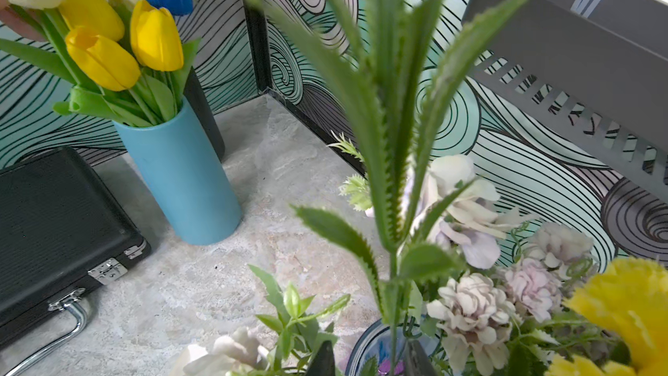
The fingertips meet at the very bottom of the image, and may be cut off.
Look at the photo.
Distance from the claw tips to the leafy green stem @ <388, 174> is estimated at 65 mm.
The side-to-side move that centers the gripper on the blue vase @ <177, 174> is 230 mm to the left.
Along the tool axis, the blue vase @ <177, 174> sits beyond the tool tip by 240 mm.
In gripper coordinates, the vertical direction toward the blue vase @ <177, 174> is down.
